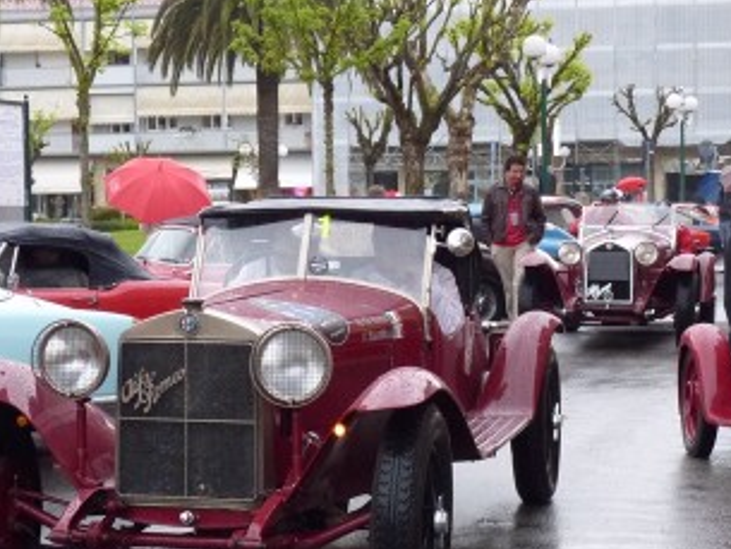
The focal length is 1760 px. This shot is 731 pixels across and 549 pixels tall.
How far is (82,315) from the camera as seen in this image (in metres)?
11.2

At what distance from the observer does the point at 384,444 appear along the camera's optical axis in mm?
6473

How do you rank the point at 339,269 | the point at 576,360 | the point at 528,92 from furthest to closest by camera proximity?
the point at 528,92 > the point at 576,360 > the point at 339,269

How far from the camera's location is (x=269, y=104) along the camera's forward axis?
42.7m

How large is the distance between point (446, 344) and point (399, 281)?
17.4 inches

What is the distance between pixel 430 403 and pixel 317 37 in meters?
35.6

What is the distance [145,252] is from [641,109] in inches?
2346

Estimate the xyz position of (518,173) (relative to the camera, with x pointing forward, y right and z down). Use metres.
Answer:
(17.69, 1.54, -1.01)

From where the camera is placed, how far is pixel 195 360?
6571mm

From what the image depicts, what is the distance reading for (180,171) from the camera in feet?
76.8

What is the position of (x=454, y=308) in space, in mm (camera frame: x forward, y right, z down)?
(8265, 417, 158)

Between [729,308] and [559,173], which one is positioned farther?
[559,173]

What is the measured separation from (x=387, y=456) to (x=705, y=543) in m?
2.59

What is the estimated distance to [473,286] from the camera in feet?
28.0

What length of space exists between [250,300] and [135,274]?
6.59m

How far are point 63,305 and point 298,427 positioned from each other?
20.4 feet

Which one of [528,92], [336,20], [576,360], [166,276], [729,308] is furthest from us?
[528,92]

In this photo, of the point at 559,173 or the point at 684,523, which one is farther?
the point at 559,173

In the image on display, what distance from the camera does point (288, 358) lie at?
6431 mm

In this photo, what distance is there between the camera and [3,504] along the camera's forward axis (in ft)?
22.8

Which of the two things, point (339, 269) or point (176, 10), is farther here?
point (176, 10)

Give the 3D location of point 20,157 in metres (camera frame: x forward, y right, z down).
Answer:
(18.85, -3.65, -1.24)

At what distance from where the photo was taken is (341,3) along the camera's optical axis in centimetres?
3935
